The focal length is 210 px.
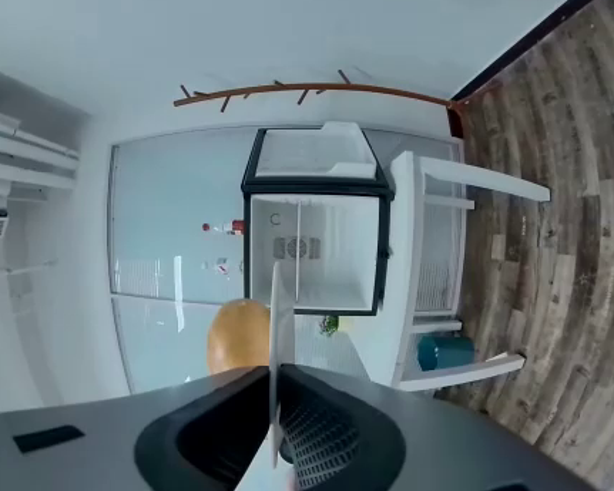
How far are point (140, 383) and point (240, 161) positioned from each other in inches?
71.09

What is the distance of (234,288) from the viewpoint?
47.03 inches

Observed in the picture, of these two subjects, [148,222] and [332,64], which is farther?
[148,222]

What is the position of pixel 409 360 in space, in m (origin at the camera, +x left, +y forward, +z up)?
(-0.650, 1.180, -0.698)

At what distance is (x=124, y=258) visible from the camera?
1.13m

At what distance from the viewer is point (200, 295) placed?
1182 mm

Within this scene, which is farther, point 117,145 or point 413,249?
point 117,145

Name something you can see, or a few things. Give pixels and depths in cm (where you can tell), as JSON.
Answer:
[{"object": "plate", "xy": [277, 313]}, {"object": "bun", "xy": [240, 336], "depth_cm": 12.6}]

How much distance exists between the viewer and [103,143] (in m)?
1.06

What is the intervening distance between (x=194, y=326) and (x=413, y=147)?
174.8 cm

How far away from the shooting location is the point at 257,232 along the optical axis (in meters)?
0.74

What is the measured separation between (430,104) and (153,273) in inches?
81.55

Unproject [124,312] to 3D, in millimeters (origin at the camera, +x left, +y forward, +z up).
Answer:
(1265, 1146, -459)

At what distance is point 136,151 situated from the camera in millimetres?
1101

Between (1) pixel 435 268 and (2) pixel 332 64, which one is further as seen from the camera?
(1) pixel 435 268

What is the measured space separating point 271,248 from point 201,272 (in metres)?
0.58

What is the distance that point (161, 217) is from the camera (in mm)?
1140

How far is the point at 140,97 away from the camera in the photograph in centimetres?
101.8
